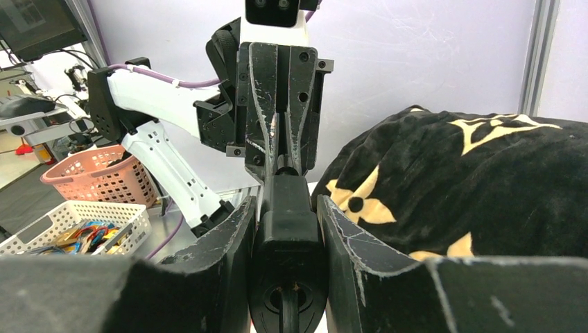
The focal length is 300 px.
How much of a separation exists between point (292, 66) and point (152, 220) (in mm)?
768

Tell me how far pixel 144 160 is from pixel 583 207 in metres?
0.61

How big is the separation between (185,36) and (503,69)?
0.77 meters

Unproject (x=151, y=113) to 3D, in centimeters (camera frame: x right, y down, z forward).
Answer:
(-20.7, -8.0, 43.9)

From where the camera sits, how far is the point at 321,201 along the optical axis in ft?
0.44

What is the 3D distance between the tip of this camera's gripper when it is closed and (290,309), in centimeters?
5.7

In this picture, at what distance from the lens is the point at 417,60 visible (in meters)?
0.72

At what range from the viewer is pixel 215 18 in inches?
26.47

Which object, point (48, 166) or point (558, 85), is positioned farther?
point (48, 166)

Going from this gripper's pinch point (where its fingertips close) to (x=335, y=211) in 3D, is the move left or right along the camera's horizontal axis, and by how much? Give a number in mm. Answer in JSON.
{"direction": "right", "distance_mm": 18}

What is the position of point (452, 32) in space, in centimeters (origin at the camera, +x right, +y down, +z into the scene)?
(37.3, -31.4, 69.3)

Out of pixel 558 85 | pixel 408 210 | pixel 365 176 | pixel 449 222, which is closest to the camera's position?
pixel 449 222

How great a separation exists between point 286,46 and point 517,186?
36.4cm

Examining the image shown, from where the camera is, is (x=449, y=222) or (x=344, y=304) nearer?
(x=344, y=304)

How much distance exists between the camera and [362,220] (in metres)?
0.55

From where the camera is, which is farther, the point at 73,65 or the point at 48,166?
the point at 48,166

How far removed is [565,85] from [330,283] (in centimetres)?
83.8

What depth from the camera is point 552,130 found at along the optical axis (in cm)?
41.8

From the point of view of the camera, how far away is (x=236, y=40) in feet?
0.96

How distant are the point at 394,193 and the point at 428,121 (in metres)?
0.16

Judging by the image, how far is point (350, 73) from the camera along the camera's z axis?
74.0 centimetres

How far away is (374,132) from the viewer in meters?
0.59

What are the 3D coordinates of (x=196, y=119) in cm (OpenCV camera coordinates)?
(-12.4, -6.2, 38.8)

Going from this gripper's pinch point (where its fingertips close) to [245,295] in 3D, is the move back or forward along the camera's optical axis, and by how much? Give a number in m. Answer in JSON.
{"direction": "back", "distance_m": 0.042}

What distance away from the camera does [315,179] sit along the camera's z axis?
2.875ft

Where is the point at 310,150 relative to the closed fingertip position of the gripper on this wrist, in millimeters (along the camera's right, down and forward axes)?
(17, -31, 105)

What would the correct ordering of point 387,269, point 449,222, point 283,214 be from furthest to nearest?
1. point 449,222
2. point 283,214
3. point 387,269
